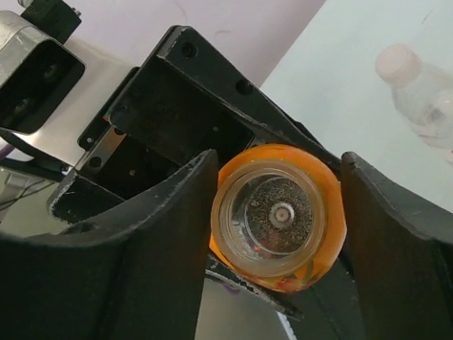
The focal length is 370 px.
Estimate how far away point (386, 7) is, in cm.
63.5
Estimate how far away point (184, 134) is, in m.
0.186
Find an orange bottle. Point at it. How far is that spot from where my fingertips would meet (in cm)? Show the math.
Where the fingertips would meet: pixel (278, 158), depth ≈ 14.9 cm
Orange bottle: pixel (278, 218), depth ≈ 14.4 cm
Ahead = object depth - fingertip depth = 14.4 - 14.9 = -0.5 cm
Right of the fingertips ≈ 0.0 cm
Down from the fingertips ≈ 2.2 cm
Straight-line distance = √(ahead² + right² + down²) = √((-0.5)² + 0.0² + 2.2²) = 2.3 cm
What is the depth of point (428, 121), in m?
0.325
